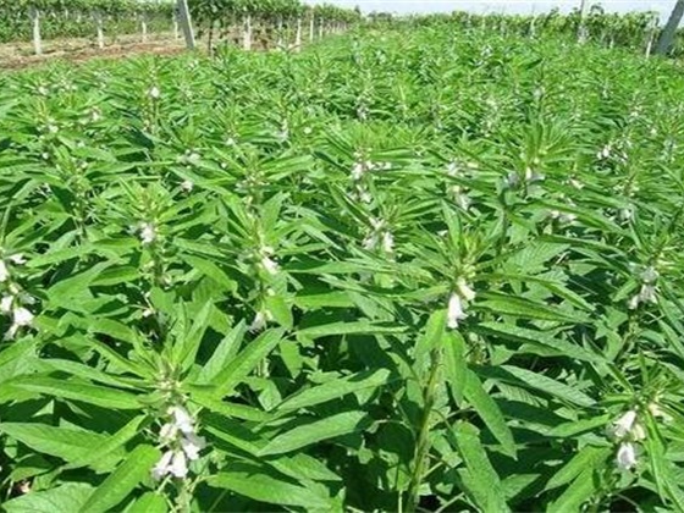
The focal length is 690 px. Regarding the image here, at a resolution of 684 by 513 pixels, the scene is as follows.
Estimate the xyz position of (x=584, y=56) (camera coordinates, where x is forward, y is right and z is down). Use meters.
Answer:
(11.47, 4.04, -3.32)

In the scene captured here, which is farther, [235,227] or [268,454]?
[235,227]

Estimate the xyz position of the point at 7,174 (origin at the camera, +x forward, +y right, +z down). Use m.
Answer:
(3.17, -1.55, -0.38)

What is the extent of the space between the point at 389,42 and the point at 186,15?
4585 mm

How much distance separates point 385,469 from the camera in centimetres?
215

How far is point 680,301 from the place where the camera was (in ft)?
8.23

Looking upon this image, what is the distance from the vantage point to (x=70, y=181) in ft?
9.61

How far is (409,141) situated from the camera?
148 inches

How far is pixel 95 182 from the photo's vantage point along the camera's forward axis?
309cm

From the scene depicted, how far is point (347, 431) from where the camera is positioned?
178cm

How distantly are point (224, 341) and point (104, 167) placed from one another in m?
1.51

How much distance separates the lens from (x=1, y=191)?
2.91 m

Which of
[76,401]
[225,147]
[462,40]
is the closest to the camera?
[76,401]

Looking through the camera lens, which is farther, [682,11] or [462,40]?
[682,11]

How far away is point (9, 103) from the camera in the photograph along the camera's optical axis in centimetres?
389

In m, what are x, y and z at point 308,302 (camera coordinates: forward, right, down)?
(2.13, -0.10, 0.14)

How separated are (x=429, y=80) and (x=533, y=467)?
6194mm

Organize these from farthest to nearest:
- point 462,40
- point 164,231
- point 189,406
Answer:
point 462,40 → point 164,231 → point 189,406

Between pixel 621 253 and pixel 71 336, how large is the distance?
175cm

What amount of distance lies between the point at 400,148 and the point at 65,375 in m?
2.05

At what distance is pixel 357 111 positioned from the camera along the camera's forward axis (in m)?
5.42

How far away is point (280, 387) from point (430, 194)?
3.00ft

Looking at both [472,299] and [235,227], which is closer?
[472,299]
